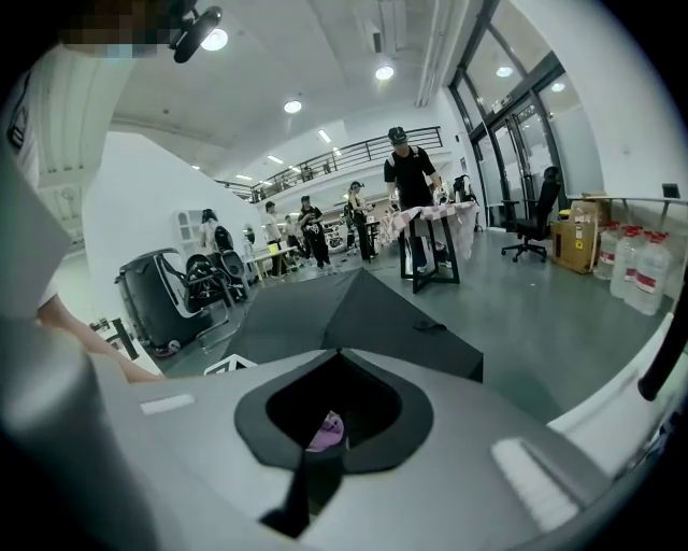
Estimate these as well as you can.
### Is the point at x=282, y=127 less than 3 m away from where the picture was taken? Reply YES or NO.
NO

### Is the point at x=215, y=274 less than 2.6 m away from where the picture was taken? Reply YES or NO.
YES

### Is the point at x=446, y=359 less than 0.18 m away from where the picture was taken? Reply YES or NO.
NO

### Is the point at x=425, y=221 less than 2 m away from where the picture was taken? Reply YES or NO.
YES

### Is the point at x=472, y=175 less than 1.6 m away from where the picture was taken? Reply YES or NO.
NO

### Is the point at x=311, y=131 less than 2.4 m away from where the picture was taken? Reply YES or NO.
NO

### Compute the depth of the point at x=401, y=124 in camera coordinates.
approximately 4.19 m

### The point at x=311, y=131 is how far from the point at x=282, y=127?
approximately 1.17 m

